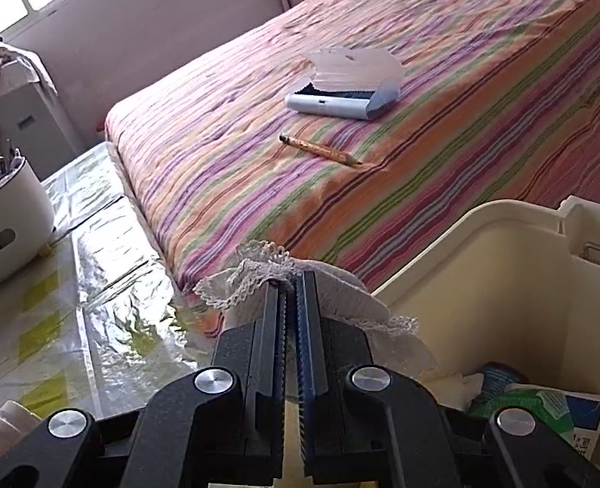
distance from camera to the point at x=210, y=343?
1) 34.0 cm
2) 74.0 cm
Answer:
1
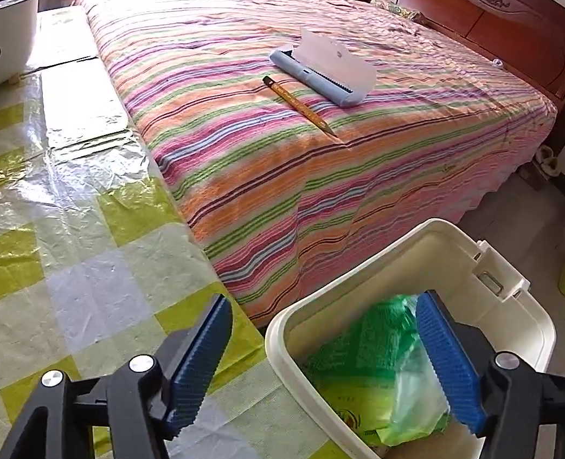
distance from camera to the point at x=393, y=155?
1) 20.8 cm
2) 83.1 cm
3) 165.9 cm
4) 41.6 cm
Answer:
4
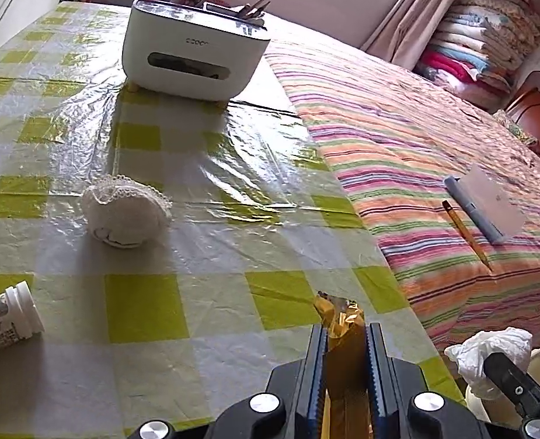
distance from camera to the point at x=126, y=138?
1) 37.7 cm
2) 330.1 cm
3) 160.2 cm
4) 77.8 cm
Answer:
1
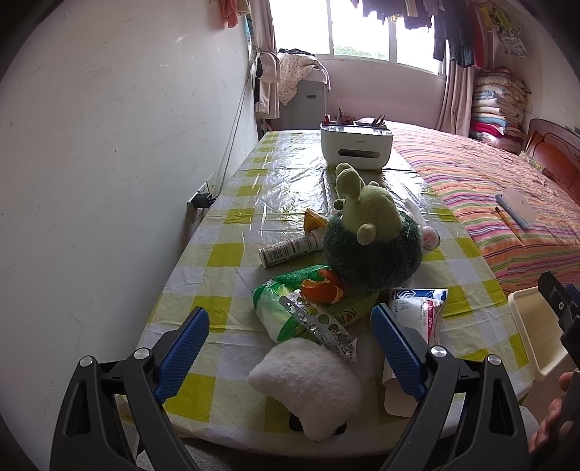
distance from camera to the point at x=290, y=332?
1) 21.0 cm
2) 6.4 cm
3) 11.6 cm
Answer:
1
